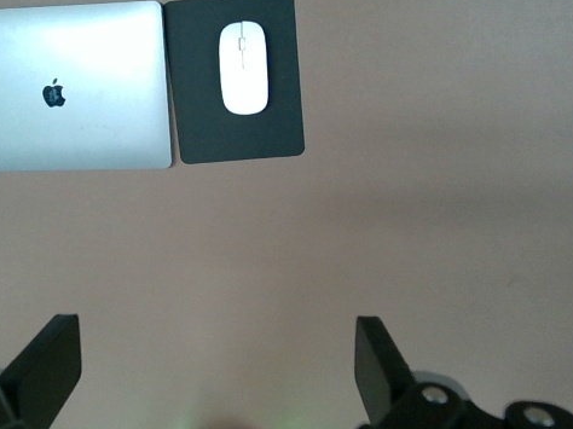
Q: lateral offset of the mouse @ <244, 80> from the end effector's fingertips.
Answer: right by 0.3 in
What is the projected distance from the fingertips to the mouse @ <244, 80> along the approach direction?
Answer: 16.8 in
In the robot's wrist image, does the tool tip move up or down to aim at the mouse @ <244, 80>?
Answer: up
